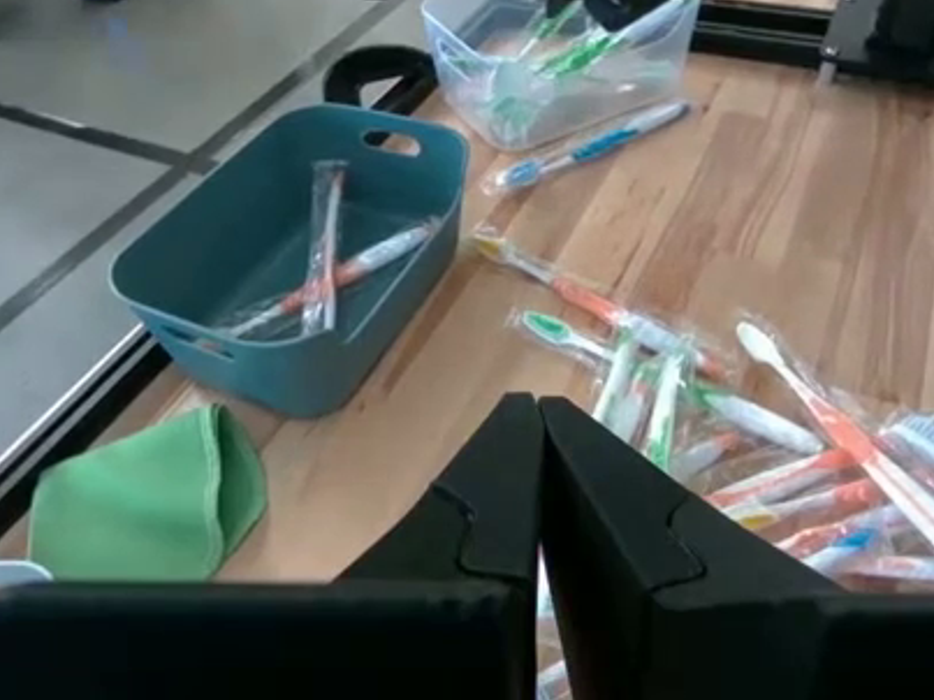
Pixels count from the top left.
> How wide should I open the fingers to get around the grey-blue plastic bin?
approximately 8.6 inches
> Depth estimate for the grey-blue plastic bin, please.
approximately 18.6 inches
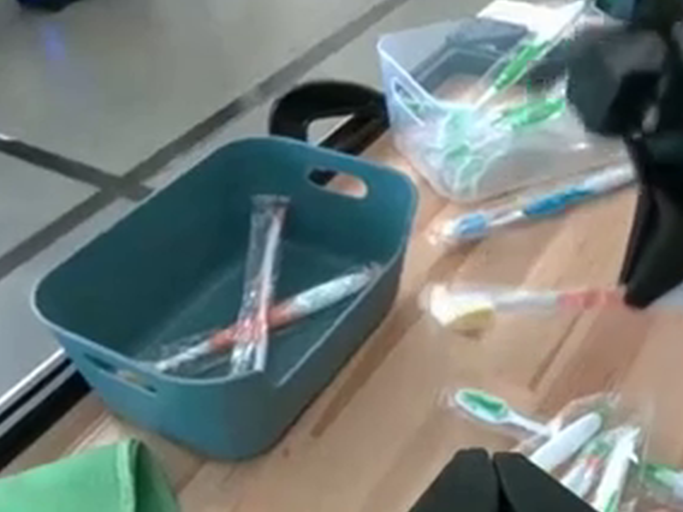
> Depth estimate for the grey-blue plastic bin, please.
approximately 18.4 inches
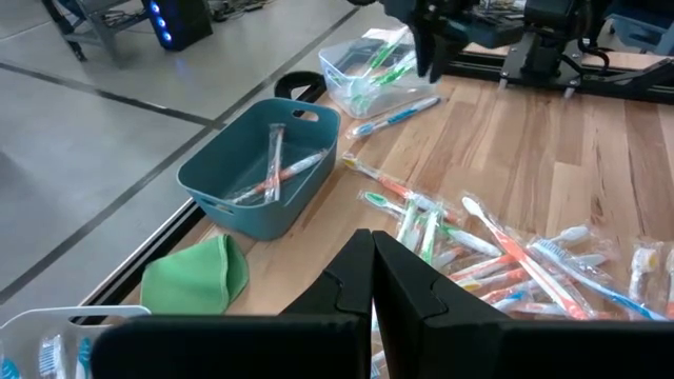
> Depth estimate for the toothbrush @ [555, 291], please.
approximately 12.7 inches
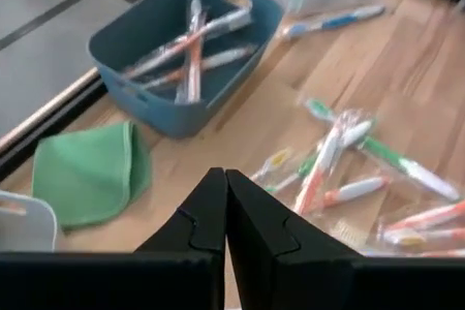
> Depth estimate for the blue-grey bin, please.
approximately 16.0 inches
